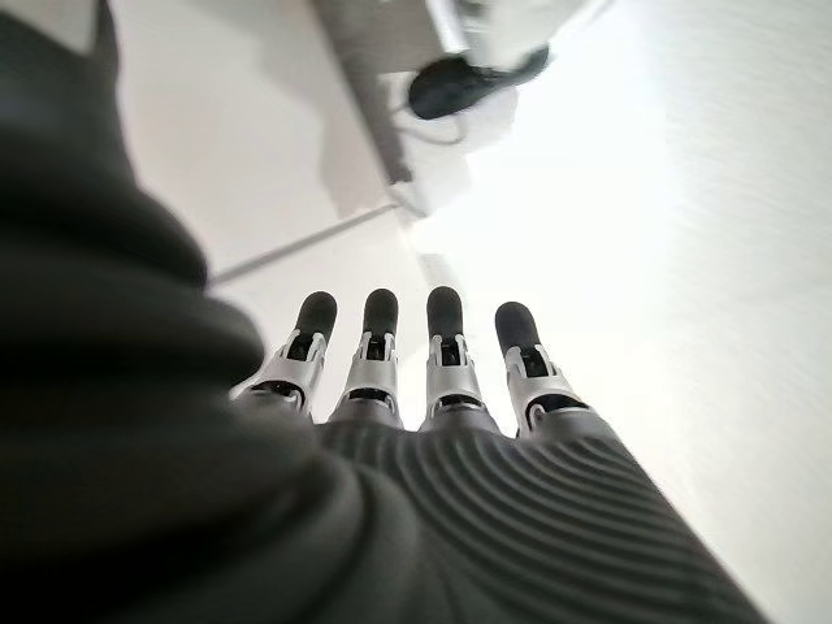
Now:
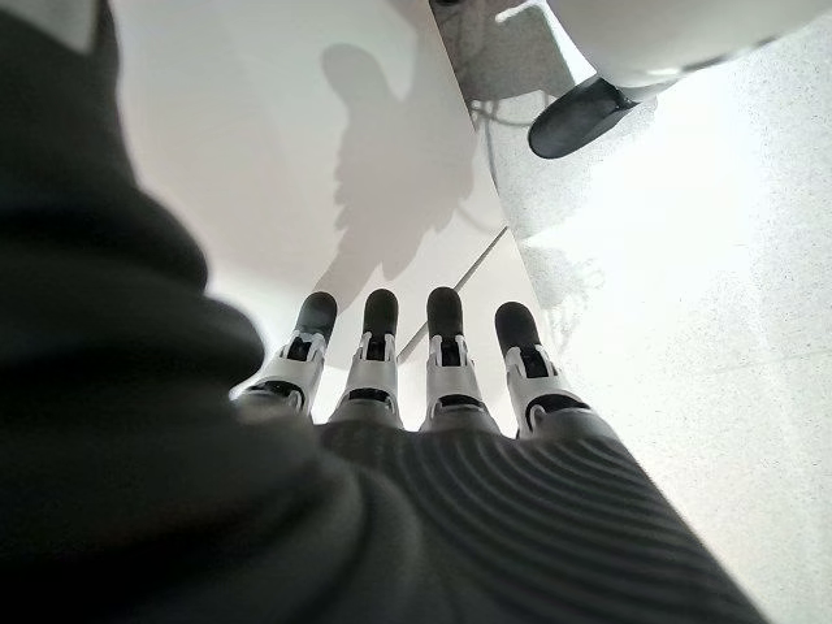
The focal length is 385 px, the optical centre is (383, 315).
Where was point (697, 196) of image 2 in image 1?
[569, 179]
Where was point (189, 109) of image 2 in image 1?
out of view
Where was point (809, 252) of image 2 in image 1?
[666, 228]
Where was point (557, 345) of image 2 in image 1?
hidden
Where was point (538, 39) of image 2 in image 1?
[421, 23]
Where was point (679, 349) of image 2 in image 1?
[563, 324]
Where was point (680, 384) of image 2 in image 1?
[567, 357]
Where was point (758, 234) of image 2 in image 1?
[622, 213]
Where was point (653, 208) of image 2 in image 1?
[533, 191]
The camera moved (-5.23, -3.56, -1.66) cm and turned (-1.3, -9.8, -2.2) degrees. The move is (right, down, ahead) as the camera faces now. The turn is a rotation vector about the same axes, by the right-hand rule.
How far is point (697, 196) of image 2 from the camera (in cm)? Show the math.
Same point in image 1: (569, 179)
Lens distortion: small
Corrected for the turn = (569, 179) rotated by (1.3, 9.8, 2.2) degrees = (667, 163)
Parallax in y = 163 − 196 = -33 px
Pixels from centre = 163 − 315 = -152 px
Depth = (focal length × move down − pixels from centre × move ahead) ÷ parallax = (385 × (-3.56) − (-152) × (-1.66)) ÷ (-33) = (-1370.6 − 252.32) ÷ (-33) = -1622.92 ÷ (-33) = 49.2 cm
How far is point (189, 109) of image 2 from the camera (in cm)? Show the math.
Same point in image 1: out of view, so can't triangulate
Depth by eye ≈ 16.2 cm
